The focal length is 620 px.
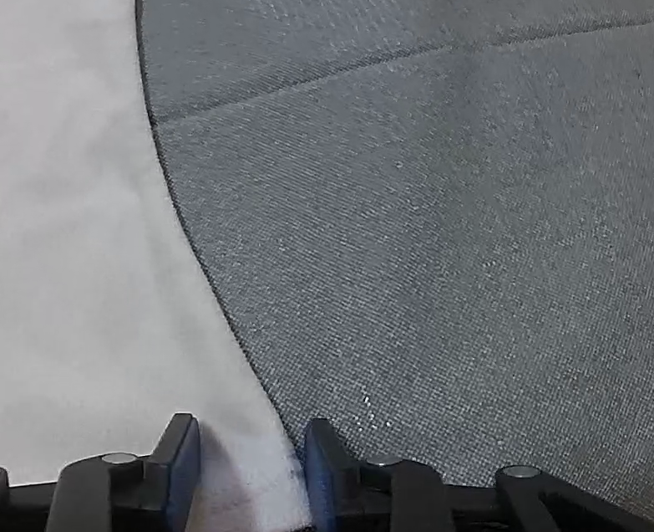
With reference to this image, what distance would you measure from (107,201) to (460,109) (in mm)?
128

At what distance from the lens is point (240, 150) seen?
210 millimetres

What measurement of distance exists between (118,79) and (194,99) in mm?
35

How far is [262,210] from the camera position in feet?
0.66

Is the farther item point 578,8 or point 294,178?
point 578,8

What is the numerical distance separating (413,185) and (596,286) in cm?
6.8

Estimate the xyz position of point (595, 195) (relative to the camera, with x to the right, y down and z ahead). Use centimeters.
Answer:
(9.3, -2.4, 20.0)

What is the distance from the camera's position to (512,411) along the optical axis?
0.17m

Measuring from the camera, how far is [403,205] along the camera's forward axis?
19.9cm

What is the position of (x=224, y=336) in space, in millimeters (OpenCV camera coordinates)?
(-30, 20, 179)

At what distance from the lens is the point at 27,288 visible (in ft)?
0.62

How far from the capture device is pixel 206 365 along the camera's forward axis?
0.574ft

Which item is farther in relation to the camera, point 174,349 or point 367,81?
point 367,81

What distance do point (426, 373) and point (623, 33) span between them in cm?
17.7

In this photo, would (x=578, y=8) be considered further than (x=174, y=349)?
Yes

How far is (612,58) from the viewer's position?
229 mm

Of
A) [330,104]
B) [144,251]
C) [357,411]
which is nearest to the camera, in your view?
[357,411]

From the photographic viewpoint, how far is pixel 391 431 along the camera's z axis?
0.550 feet

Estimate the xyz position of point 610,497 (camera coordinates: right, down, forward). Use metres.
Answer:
(0.083, 0.064, 0.157)

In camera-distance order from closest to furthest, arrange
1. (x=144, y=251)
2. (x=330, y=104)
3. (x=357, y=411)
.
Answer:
(x=357, y=411)
(x=144, y=251)
(x=330, y=104)

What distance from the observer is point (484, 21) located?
0.779 feet

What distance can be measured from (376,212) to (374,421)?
67mm

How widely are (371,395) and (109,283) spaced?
3.46 inches
